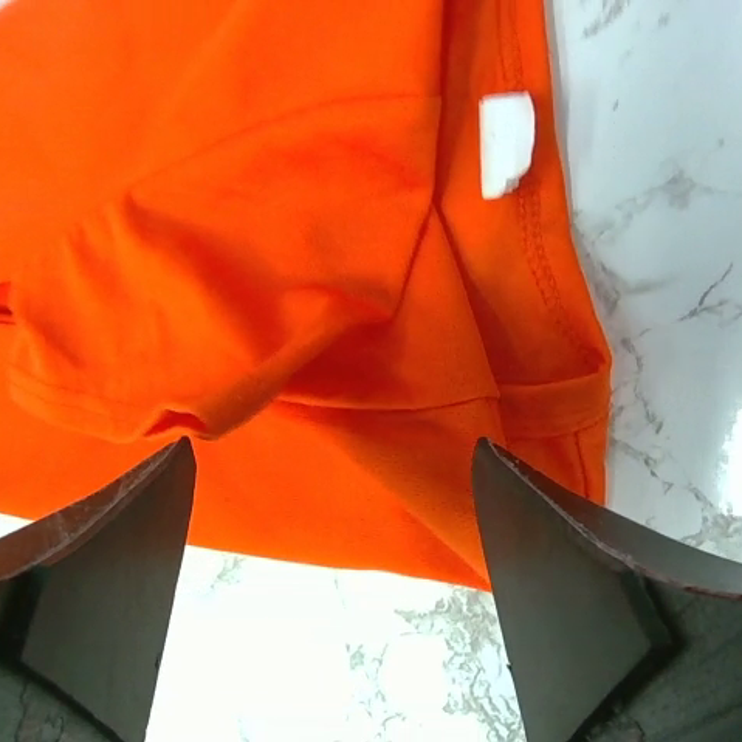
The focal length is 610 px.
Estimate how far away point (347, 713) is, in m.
0.22
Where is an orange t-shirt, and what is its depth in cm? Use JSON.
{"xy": [147, 223], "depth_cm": 21.0}
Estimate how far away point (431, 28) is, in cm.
16.4
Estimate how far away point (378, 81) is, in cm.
17.3
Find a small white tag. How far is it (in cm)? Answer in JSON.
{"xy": [505, 112], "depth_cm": 16.6}
